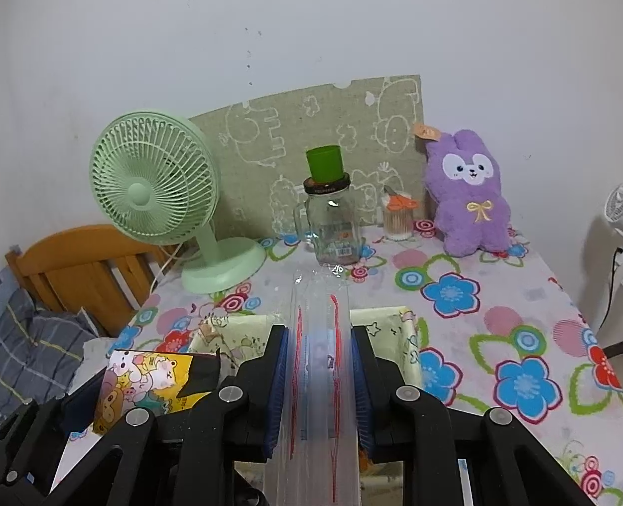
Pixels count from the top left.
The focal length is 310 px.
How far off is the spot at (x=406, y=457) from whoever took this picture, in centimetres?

Depth: 6.3 centimetres.

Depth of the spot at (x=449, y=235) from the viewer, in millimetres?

About 452 millimetres from the camera.

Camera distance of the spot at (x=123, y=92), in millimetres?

The camera is 510 millimetres from the spot at (x=123, y=92).

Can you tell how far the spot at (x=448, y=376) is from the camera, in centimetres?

The depth is 27.8 centimetres.

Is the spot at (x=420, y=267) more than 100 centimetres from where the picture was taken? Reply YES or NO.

NO

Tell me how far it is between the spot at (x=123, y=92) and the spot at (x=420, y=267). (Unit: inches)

roughly 27.2 inches

